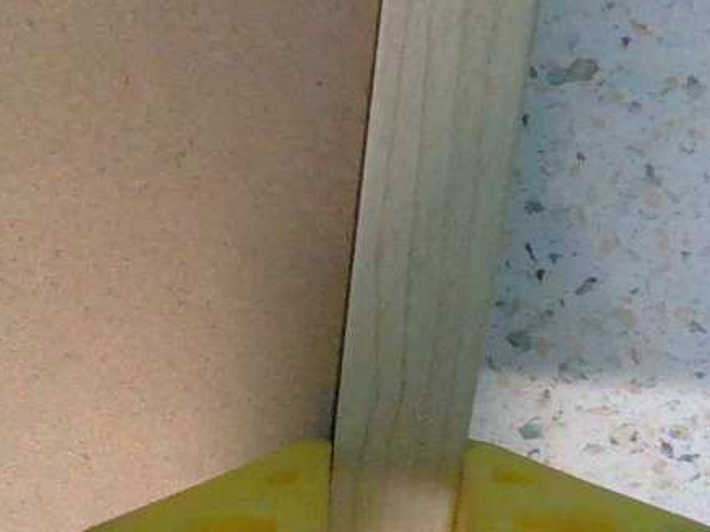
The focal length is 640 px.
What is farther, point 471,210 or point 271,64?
point 271,64

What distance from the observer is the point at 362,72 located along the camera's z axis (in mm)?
101

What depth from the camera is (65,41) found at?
107mm

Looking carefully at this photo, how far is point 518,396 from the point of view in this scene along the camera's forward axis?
0.110 m

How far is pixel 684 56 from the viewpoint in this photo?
0.091 metres

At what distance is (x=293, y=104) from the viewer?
104 mm

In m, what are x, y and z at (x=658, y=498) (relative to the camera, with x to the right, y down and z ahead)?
(0.054, 0.041, 0.111)

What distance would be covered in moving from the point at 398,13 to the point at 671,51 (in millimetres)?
44

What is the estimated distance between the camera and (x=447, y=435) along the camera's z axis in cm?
8.9

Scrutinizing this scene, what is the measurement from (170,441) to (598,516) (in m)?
0.082

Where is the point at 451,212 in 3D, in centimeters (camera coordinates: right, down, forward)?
(1.2, -0.7, 8.1)

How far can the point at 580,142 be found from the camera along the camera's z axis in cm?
9.7

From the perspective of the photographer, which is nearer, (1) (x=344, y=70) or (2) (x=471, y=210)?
(2) (x=471, y=210)

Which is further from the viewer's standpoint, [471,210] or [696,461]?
[696,461]

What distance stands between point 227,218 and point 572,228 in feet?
0.190

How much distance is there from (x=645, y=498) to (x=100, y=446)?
0.102m

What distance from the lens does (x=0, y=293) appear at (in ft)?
0.397

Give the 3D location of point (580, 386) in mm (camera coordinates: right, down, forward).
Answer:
(38, 21, 108)

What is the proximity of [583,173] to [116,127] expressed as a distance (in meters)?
0.078

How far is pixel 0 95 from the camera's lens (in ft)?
0.363

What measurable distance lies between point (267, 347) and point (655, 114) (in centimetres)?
7.5
